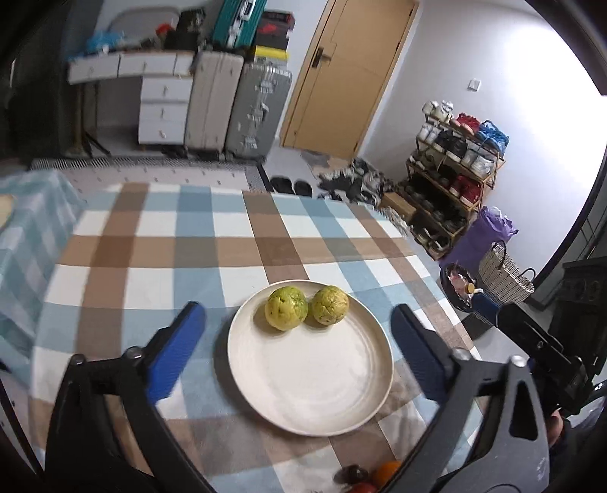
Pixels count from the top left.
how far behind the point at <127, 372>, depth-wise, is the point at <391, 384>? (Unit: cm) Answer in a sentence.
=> Relative to the camera, the point at <391, 384> is deeper than the point at <127, 372> by 19.8 cm.
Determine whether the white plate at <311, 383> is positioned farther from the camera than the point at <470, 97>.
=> no
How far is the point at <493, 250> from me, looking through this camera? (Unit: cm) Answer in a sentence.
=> The camera sees the point at <493, 250> at a depth of 97.0 cm.
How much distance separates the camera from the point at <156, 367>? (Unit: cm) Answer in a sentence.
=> The camera sees the point at <156, 367> at a depth of 6.1 cm.
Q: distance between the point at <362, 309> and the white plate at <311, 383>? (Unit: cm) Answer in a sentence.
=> The white plate at <311, 383> lies at a distance from the point at <362, 309> of about 14.1 cm.
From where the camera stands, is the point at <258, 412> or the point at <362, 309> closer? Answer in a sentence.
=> Of the point at <258, 412> and the point at <362, 309>, the camera is closer to the point at <258, 412>.
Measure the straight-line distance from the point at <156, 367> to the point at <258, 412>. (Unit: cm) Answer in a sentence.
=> Taking depth into account, the point at <156, 367> and the point at <258, 412> are 18.0 cm apart.
